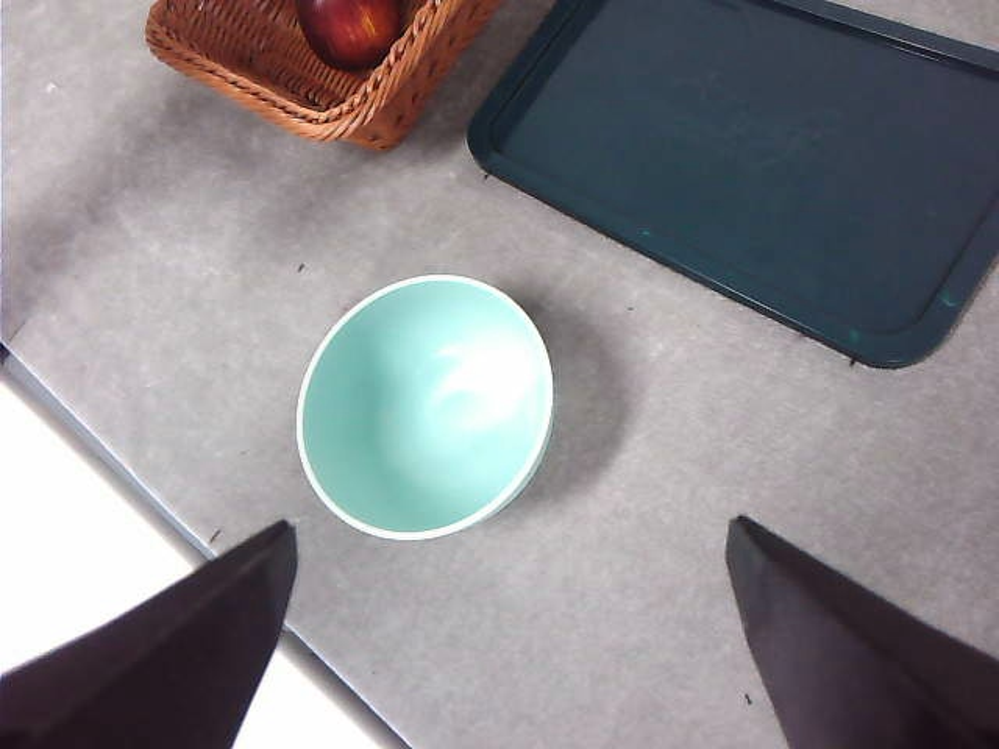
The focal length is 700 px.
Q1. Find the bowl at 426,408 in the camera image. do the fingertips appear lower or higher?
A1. The fingertips are lower in the camera image.

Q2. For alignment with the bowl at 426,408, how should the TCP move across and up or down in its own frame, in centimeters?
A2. The gripper should go 4.5 cm left and 7.8 cm down.

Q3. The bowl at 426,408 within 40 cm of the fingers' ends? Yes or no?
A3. Yes

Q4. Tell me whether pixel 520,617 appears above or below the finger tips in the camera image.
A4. Pixel 520,617 appears below the finger tips in the camera image.

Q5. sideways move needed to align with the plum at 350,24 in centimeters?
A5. Close to 9.3 cm left.

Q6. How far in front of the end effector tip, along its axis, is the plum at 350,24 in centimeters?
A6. 34.8 cm ahead.

